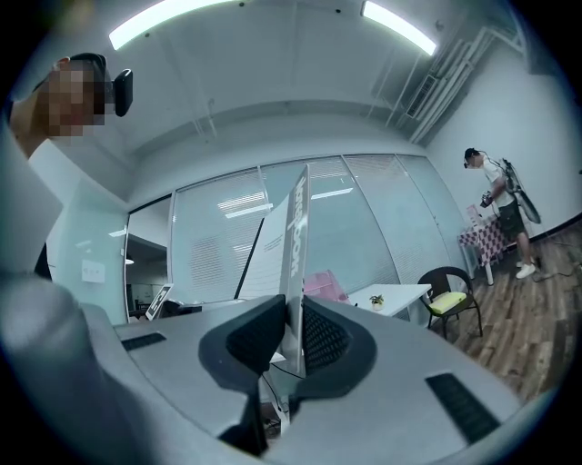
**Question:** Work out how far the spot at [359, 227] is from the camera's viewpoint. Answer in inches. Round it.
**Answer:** Around 53 in.

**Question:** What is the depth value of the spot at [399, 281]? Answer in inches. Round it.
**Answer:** Around 45 in.

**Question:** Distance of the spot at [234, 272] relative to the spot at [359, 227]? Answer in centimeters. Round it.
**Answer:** Around 130 cm.

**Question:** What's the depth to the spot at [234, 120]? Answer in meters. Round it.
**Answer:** Around 1.86 m.

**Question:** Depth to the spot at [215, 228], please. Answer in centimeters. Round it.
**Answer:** Around 129 cm.

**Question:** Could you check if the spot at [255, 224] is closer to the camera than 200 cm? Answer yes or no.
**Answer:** Yes.

